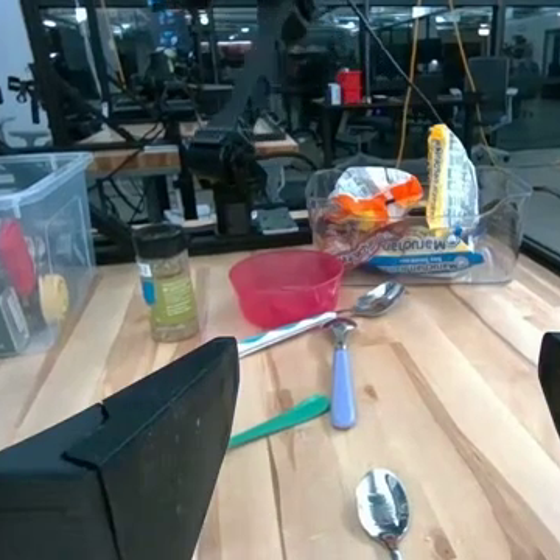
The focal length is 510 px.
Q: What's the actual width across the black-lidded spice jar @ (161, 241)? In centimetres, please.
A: 4.2 centimetres.
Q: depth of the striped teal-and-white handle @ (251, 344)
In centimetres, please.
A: 45.3 centimetres.
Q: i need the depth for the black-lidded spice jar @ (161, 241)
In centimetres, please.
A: 45.1 centimetres.
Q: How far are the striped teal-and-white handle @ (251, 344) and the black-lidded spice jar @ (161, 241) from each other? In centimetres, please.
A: 12.1 centimetres.
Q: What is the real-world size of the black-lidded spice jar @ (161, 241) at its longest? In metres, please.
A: 0.108 metres.
